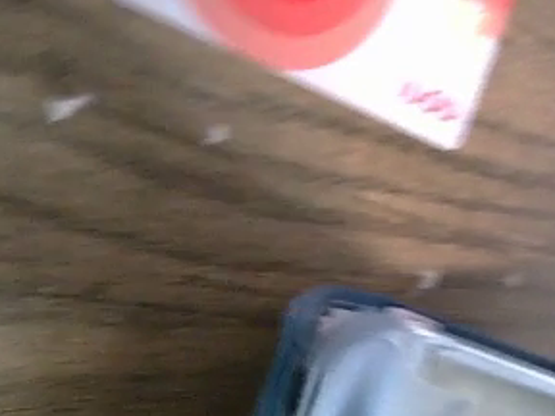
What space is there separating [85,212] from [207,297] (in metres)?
0.030

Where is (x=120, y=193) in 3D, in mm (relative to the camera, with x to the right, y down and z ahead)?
(-26, -2, 135)

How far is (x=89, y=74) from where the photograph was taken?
128 mm

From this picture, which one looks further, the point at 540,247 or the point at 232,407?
the point at 540,247

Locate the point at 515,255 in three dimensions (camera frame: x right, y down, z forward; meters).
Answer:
(0.064, 0.013, 0.198)

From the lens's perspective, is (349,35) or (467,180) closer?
(349,35)

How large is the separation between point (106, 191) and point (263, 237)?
0.033m

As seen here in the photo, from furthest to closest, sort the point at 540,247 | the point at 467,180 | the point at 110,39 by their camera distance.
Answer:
the point at 540,247, the point at 467,180, the point at 110,39

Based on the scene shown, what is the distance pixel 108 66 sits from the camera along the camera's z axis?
0.129 meters

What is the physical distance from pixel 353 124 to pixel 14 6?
6.7 centimetres

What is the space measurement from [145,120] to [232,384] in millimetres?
57

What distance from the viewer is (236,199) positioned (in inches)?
5.81

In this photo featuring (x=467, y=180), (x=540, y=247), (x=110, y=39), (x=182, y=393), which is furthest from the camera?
(x=540, y=247)

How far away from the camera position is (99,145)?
0.431ft

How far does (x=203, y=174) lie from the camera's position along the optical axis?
0.468ft

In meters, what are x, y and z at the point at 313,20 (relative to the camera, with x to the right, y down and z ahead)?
(0.007, -0.035, 0.148)

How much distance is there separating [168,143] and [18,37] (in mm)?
29

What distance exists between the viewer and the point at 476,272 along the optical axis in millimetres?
191

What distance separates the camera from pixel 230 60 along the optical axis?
141 millimetres

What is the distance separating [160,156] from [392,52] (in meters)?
0.054

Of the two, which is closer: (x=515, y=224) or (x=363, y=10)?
(x=363, y=10)

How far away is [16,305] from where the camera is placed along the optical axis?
13.0 centimetres

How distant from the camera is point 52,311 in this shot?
0.437 ft
